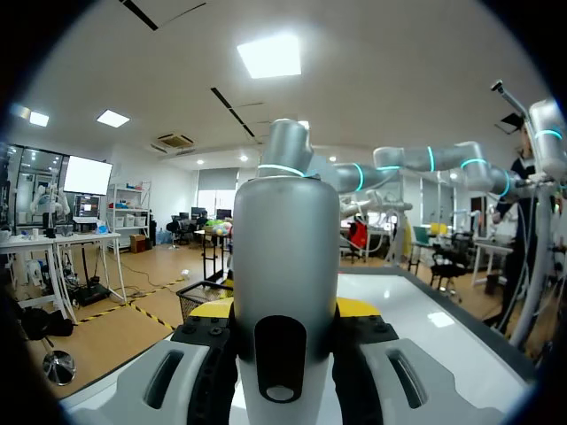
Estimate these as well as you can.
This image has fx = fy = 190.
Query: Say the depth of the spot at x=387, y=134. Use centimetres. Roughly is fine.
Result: 293 centimetres, roughly.
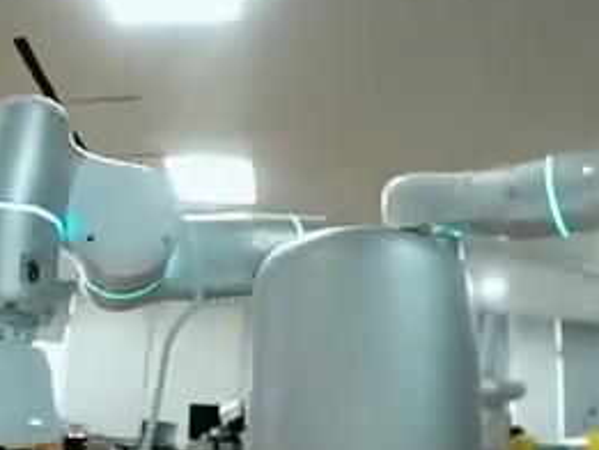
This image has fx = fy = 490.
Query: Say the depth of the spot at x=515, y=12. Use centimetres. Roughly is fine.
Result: 185 centimetres, roughly.
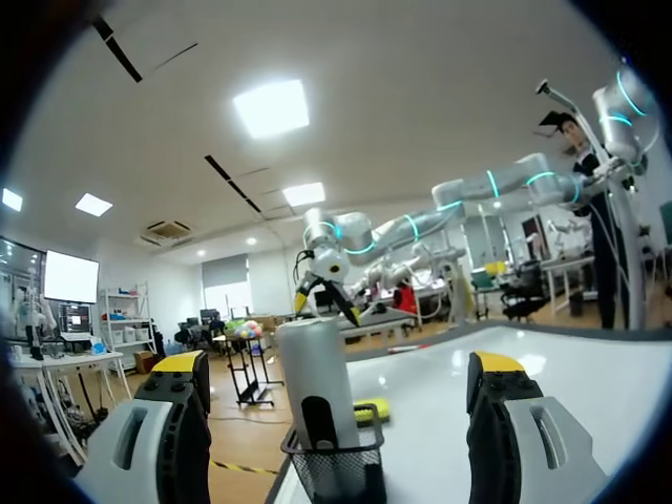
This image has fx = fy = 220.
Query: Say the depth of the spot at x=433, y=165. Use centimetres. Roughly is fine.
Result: 302 centimetres, roughly.
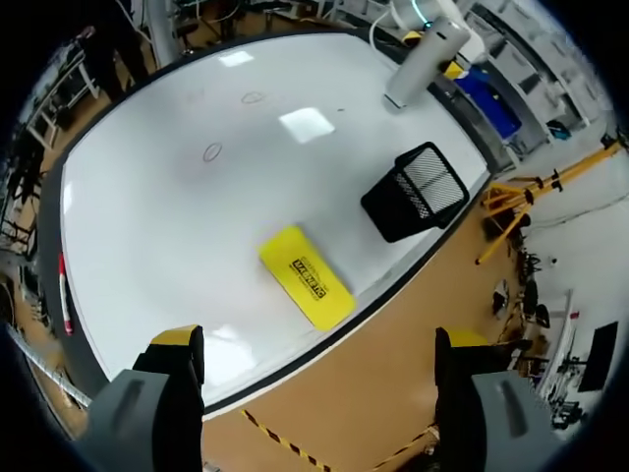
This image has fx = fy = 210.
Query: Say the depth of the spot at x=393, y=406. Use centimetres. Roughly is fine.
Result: 95 centimetres, roughly.
